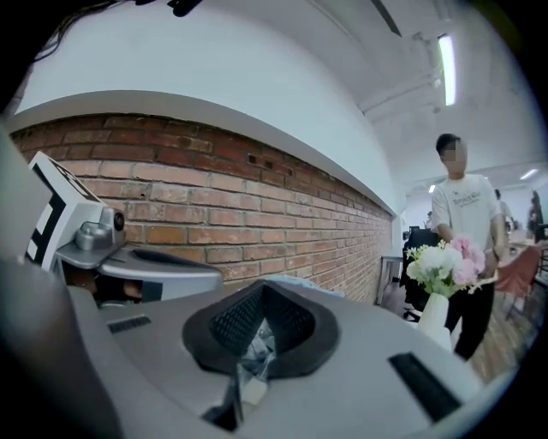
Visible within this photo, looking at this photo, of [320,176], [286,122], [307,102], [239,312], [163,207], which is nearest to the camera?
[239,312]

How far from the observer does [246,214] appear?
0.436 metres

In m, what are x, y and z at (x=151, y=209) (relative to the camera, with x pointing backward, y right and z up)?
(-0.281, -0.322, 0.027)

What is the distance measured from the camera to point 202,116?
0.295 m

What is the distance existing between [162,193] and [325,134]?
0.699 meters

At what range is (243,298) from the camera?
7.4cm

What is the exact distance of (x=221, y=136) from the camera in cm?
39.8

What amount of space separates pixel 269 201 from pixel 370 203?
127.9 centimetres

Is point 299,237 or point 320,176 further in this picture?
point 320,176

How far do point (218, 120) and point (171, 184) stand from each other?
0.783 ft

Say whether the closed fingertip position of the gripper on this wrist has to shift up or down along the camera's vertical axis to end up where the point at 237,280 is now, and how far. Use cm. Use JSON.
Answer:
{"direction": "down", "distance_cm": 15.1}

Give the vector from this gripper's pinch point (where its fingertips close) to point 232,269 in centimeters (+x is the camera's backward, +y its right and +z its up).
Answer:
(-28.9, -11.1, -11.0)

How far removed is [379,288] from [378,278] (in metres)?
0.204

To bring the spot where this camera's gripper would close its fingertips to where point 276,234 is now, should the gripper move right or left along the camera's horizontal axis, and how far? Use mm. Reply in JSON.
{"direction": "right", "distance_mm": 38}

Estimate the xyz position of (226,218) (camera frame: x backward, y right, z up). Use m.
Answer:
(-0.399, -0.135, 0.004)

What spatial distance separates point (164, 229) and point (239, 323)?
358 mm

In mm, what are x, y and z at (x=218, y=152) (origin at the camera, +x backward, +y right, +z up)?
(-393, -169, 228)

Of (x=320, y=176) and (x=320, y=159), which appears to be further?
(x=320, y=176)

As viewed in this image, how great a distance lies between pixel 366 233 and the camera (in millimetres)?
1037

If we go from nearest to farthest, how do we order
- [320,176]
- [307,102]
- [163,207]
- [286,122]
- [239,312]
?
[239,312] → [163,207] → [286,122] → [307,102] → [320,176]

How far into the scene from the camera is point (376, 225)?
4.158 feet

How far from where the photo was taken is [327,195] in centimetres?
70.7

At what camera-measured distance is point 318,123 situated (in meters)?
0.497

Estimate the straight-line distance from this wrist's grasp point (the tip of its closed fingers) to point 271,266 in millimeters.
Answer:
388

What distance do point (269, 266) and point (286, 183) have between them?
0.349 metres

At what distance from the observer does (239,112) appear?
0.979 feet

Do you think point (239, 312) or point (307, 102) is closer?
point (239, 312)
